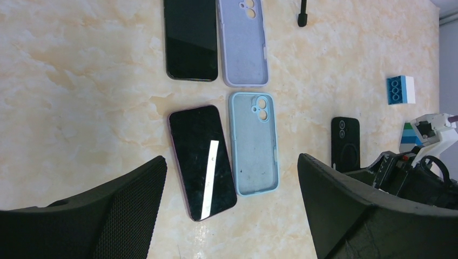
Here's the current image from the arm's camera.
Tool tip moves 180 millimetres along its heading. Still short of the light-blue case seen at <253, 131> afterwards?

nope

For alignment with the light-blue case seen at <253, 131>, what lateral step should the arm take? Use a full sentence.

To be in line with the light-blue case seen at <253, 131>, the fingertips should slide 31 millimetres right.

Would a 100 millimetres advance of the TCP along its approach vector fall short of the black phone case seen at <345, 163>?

yep

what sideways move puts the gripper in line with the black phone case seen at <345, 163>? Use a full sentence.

The lateral offset of the black phone case seen at <345, 163> from the gripper fingertips is 221 millimetres right.

